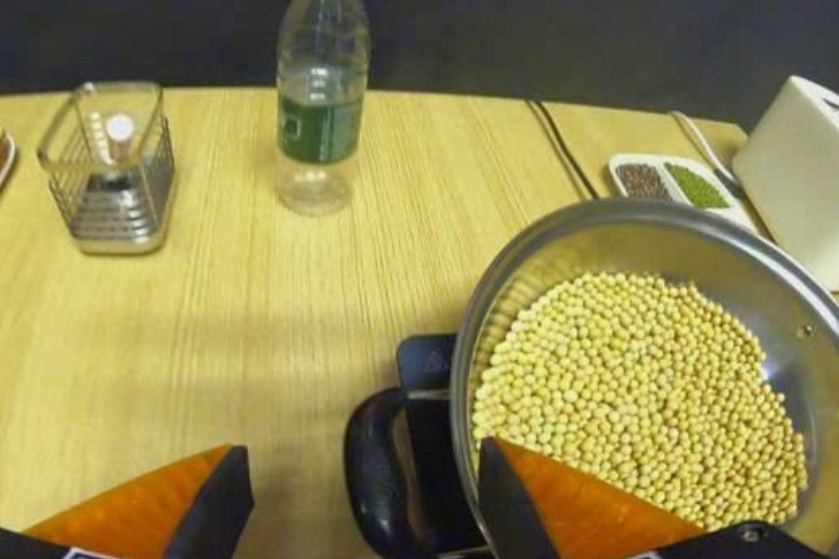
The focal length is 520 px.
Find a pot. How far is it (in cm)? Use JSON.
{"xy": [634, 235], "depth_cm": 28.2}
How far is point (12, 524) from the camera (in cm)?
18.7
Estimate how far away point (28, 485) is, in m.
0.210
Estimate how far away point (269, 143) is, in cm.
46.9
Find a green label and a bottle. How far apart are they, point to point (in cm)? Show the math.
Green label: pixel (318, 127), depth: about 34.4 cm
Bottle: pixel (324, 33), depth: about 29.9 cm
Offset in the image plane: about 5.9 cm
Depth offset = 34.4 - 29.9 = 4.5 cm
Total distance = sqrt(offset in the image plane^2 + depth offset^2) = sqrt(5.9^2 + 4.5^2) = 7.4 cm
